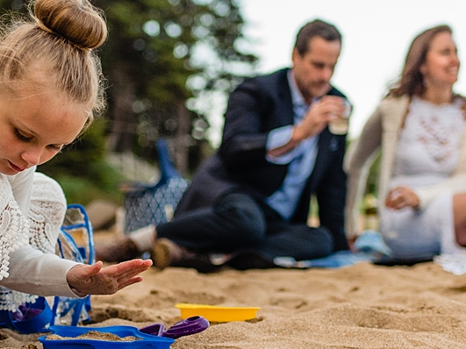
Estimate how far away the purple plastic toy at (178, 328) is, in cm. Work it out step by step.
Opposite edges: (141, 332), (207, 320)
Physical size ≈ 18.4 cm
Apparent size = √((207 - 141)² + (332 - 320)²) = 67 px
Focal length ≈ 720 px
Distance from the camera = focal length · physical size / apparent size = 720 · 18.4 / 67 = 197.7 cm
